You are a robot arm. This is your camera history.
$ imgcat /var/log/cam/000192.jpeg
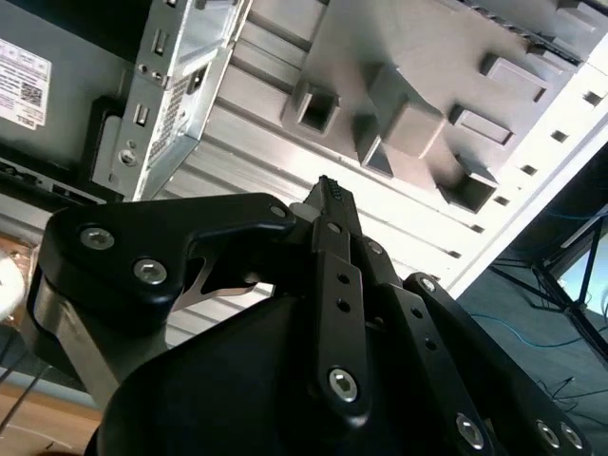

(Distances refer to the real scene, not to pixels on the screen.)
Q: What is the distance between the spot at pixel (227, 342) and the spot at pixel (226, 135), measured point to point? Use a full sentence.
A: The Euclidean distance from the spot at pixel (227, 342) to the spot at pixel (226, 135) measures 32.2 centimetres.
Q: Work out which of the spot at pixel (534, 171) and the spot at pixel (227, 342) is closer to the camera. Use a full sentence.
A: Between the spot at pixel (227, 342) and the spot at pixel (534, 171), the nearer to the camera turns out to be the spot at pixel (227, 342).
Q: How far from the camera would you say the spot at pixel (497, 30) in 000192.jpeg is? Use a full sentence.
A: Seen from the camera, the spot at pixel (497, 30) in 000192.jpeg lies at a depth of 30.6 centimetres.
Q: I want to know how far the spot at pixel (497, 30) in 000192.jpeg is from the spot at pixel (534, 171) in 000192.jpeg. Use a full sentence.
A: In the real scene, the spot at pixel (497, 30) in 000192.jpeg and the spot at pixel (534, 171) in 000192.jpeg are separated by 14.8 centimetres, point to point.
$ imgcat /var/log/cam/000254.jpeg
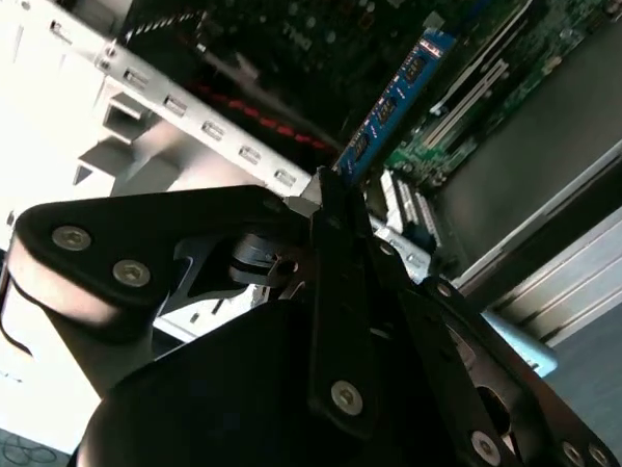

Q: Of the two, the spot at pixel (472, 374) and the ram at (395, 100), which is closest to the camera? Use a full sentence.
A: In the depth comparison of the spot at pixel (472, 374) and the ram at (395, 100), the closer one is the spot at pixel (472, 374).
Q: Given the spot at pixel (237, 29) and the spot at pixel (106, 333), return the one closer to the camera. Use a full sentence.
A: Between the spot at pixel (237, 29) and the spot at pixel (106, 333), the one that comes first in depth is the spot at pixel (106, 333).
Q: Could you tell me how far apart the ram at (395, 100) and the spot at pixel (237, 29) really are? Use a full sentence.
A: The ram at (395, 100) and the spot at pixel (237, 29) sit about 23.0 centimetres from each other.
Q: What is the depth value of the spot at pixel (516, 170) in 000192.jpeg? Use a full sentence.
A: As far as I can tell, the spot at pixel (516, 170) in 000192.jpeg is 37.6 centimetres from the camera.
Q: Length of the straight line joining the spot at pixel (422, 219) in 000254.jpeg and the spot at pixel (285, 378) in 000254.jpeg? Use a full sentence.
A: The straight-line distance between the spot at pixel (422, 219) in 000254.jpeg and the spot at pixel (285, 378) in 000254.jpeg is 27.4 centimetres.
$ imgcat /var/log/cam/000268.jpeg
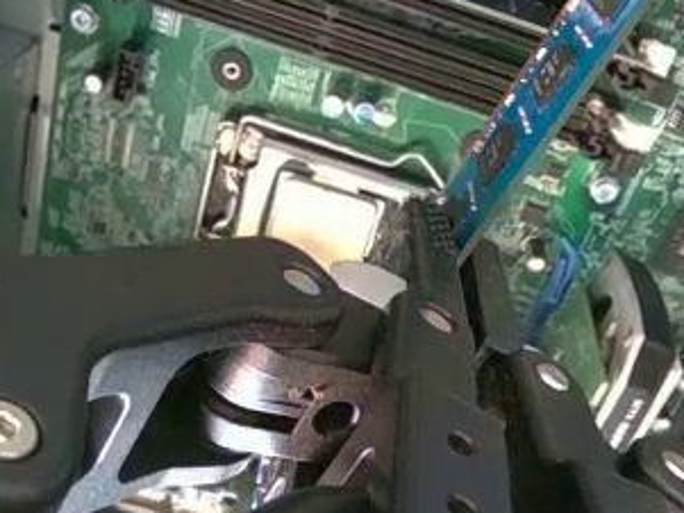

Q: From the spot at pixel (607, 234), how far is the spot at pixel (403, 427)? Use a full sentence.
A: Measured in 3D, the distance from the spot at pixel (607, 234) to the spot at pixel (403, 427) is 19.6 centimetres.
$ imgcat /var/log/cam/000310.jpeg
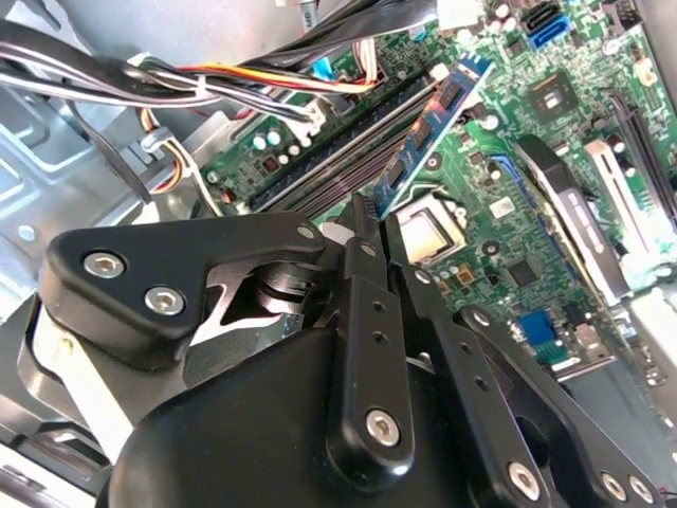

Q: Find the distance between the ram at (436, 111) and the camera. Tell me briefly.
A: The depth of the ram at (436, 111) is 15.8 centimetres.
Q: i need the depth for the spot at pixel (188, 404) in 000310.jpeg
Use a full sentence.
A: From where the picture was taken, the spot at pixel (188, 404) in 000310.jpeg is about 6.2 centimetres away.
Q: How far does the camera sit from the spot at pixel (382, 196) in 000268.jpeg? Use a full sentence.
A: The spot at pixel (382, 196) in 000268.jpeg lies at roughly 27.1 centimetres from the camera.
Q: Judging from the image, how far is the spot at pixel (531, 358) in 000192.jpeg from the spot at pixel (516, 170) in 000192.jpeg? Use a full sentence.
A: distance from the spot at pixel (531, 358) in 000192.jpeg to the spot at pixel (516, 170) in 000192.jpeg is roughly 171.0 centimetres
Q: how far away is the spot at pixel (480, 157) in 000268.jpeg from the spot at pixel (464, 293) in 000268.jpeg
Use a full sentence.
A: The segment joining the spot at pixel (464, 293) in 000268.jpeg and the spot at pixel (480, 157) in 000268.jpeg has a length of 3.6 centimetres.
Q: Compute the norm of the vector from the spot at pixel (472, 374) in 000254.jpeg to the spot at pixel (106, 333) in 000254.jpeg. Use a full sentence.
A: As the crow flies, the spot at pixel (472, 374) in 000254.jpeg to the spot at pixel (106, 333) in 000254.jpeg is 8.6 centimetres.
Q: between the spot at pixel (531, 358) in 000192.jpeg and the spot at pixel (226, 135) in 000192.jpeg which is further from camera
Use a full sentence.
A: Between the spot at pixel (531, 358) in 000192.jpeg and the spot at pixel (226, 135) in 000192.jpeg, the object deeper in the scene is the spot at pixel (531, 358) in 000192.jpeg.
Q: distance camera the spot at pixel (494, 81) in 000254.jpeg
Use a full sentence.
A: The camera is separated from the spot at pixel (494, 81) in 000254.jpeg by 32.3 centimetres.
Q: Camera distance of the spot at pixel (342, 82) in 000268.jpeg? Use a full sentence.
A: Along the camera's viewing axis, the spot at pixel (342, 82) in 000268.jpeg is 26.3 centimetres out.
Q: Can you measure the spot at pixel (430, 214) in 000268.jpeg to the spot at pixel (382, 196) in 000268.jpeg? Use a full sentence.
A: The vector from the spot at pixel (430, 214) in 000268.jpeg to the spot at pixel (382, 196) in 000268.jpeg has a length of 10.3 centimetres.
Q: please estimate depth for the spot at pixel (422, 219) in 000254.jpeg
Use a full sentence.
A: The camera sees the spot at pixel (422, 219) in 000254.jpeg at a depth of 32.8 centimetres.
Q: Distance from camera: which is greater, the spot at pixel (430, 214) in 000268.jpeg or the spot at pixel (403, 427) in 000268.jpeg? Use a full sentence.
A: Of the spot at pixel (430, 214) in 000268.jpeg and the spot at pixel (403, 427) in 000268.jpeg, the one farther from the camera is the spot at pixel (430, 214) in 000268.jpeg.
